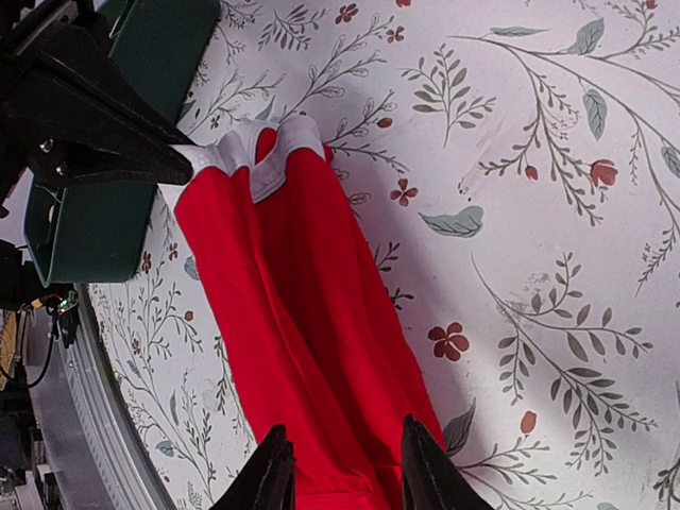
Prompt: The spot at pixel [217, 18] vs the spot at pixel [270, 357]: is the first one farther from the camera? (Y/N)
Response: Y

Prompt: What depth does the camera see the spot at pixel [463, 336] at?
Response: around 13.9 cm

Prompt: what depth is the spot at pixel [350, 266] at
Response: around 14.6 cm

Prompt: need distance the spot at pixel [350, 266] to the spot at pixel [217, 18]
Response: around 28.9 cm

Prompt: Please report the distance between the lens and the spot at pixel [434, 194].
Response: around 15.3 cm

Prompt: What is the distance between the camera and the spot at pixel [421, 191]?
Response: around 15.7 cm

